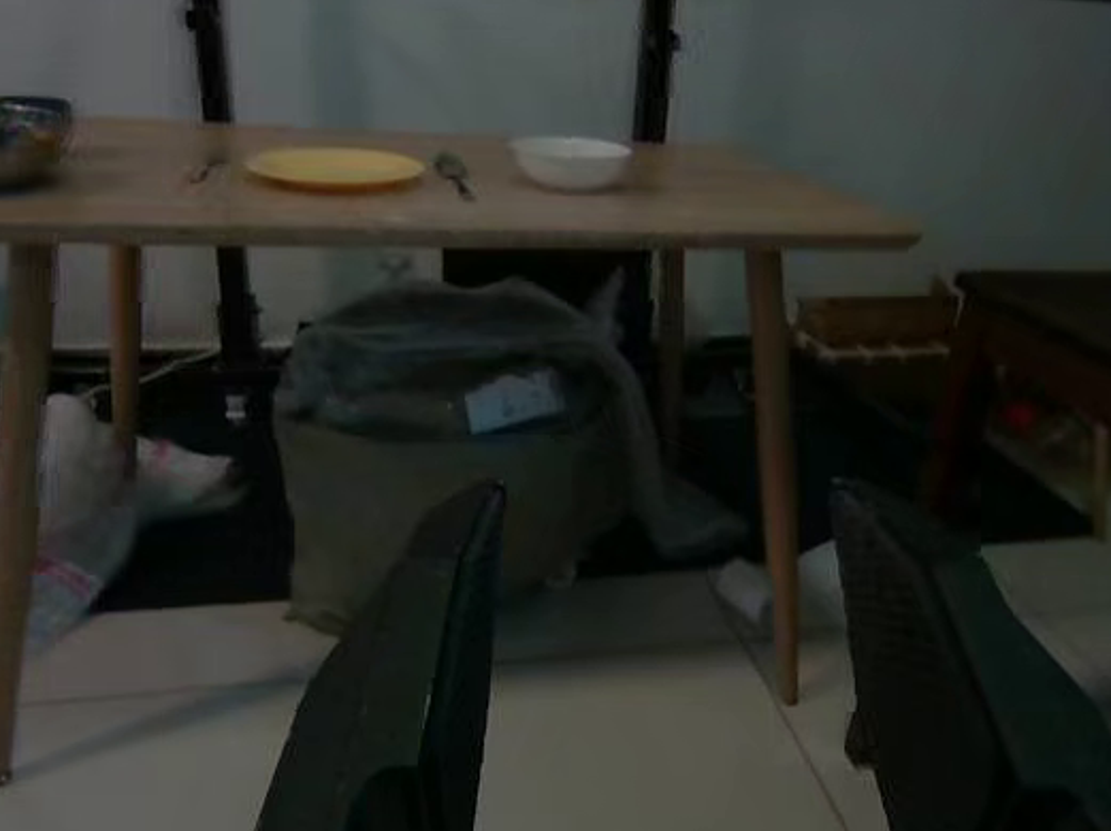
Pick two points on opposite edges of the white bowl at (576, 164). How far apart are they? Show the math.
Physical span ≈ 12.5 cm
Edge pixels: (517, 164), (628, 164)
Apparent span = 628 - 517 = 111 px
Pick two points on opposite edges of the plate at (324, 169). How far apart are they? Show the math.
Physical span ≈ 18.9 cm
Edge pixels: (248, 169), (425, 169)
Apparent span = 425 - 248 = 177 px
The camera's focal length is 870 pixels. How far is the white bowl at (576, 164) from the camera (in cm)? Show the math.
Distance from the camera = focal length · physical span / apparent span = 870 · 12.5 / 111 = 98.0 cm
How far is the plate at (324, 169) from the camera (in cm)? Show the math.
Distance from the camera = focal length · physical span / apparent span = 870 · 18.9 / 177 = 92.9 cm
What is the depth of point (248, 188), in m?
0.892
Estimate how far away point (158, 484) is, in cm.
142.3
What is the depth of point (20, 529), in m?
0.879
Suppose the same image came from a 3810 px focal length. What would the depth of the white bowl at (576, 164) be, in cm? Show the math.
Distance from the camera = focal length · physical span / apparent span = 3810 · 12.5 / 111 = 429.1 cm
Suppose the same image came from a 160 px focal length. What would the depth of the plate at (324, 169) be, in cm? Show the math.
Distance from the camera = focal length · physical span / apparent span = 160 · 18.9 / 177 = 17.1 cm
